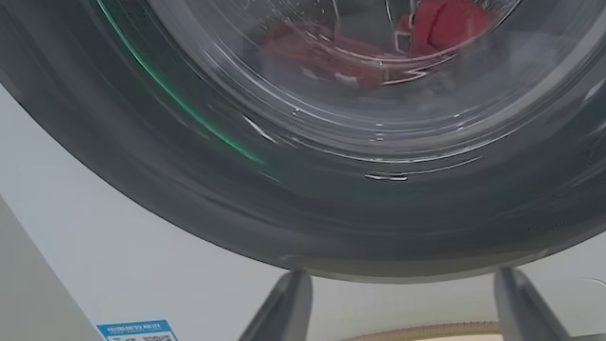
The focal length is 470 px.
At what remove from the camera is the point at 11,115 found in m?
0.331

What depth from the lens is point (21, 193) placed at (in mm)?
369

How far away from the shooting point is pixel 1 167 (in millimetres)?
356

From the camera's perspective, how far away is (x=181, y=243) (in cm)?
38.7

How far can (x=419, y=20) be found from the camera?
1.177ft

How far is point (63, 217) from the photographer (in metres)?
0.380
